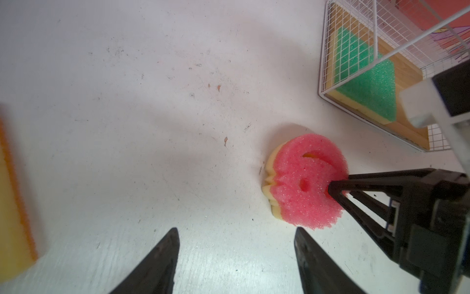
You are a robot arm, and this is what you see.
Input: What's the horizontal offset of the green sponge at (368, 93) from the tool tip in this view?
1) left 21 cm
2) right 21 cm
Output: 2
Input: Sideways, where's the pink sponge at (307, 162) compared to the fingertips?
1) right 8 cm
2) left 8 cm
Output: 1
Input: Camera distance of the green sponge at (368, 93)?
1) 242 cm
2) 115 cm
3) 55 cm
4) 26 cm
Output: 4
